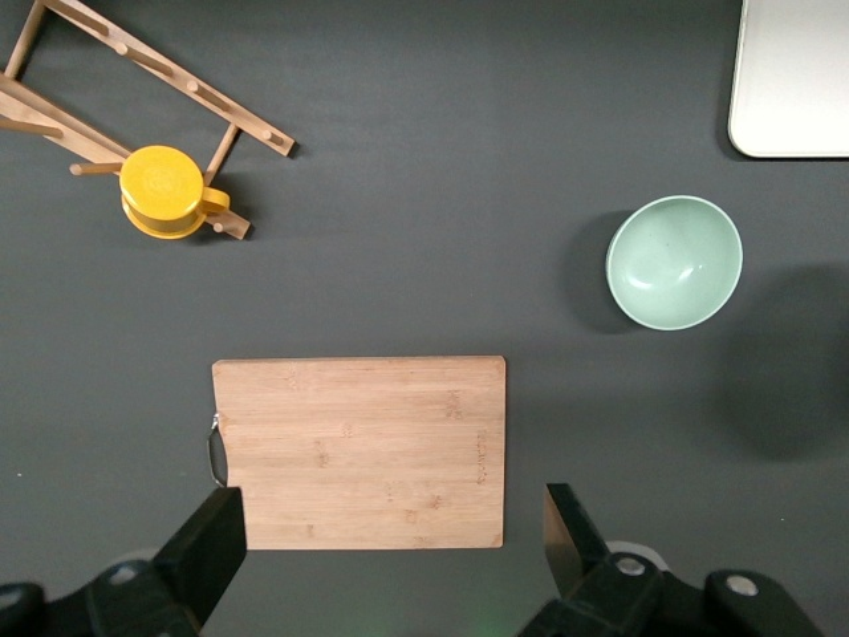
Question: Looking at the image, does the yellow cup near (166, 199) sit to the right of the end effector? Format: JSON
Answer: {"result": false}

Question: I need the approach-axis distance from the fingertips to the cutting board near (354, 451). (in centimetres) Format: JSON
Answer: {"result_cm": 41.9}

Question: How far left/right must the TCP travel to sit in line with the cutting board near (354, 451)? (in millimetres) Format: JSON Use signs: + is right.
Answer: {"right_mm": -75}

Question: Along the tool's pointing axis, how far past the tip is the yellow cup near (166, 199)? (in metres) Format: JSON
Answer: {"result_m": 0.297}

